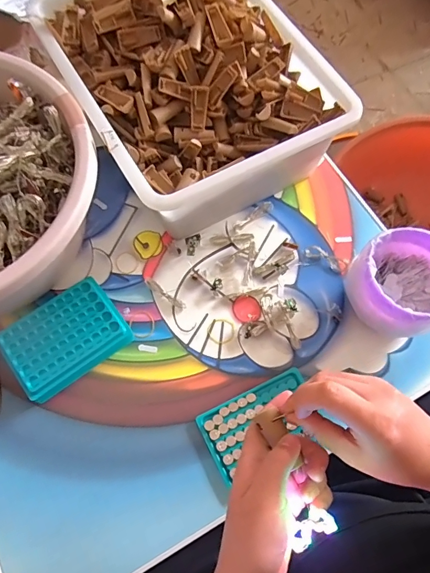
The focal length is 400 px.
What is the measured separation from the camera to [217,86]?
508mm

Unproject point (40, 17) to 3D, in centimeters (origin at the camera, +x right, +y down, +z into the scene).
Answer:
(-21.5, -32.9, 53.4)

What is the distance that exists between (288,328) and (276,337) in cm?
1.9

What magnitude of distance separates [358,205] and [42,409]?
488 mm

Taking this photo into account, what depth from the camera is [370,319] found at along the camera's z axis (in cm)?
44.5

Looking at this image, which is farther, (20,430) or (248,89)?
(248,89)

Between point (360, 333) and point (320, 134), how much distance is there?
0.24 metres

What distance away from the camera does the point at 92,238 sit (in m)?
0.54

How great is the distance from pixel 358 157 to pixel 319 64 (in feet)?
1.53

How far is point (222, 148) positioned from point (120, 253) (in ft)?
0.61

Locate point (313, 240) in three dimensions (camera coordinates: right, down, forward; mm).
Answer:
(133, -60, 539)

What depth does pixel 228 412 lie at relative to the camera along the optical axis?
43.4cm

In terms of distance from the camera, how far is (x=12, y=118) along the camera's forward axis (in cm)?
46.7

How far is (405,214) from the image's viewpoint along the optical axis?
36.57 inches

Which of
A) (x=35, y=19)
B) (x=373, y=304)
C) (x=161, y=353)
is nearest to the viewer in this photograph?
(x=373, y=304)

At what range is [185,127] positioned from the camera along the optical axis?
51.3 cm

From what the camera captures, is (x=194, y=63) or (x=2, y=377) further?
(x=194, y=63)

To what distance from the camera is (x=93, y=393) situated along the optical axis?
1.493 feet

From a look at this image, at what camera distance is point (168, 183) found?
496 millimetres

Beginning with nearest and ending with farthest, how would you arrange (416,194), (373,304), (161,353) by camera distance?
(373,304) < (161,353) < (416,194)

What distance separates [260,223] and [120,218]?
0.621 feet

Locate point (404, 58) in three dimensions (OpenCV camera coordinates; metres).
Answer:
(0.660, -0.785, 1.450)

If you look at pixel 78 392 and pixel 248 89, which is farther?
pixel 248 89
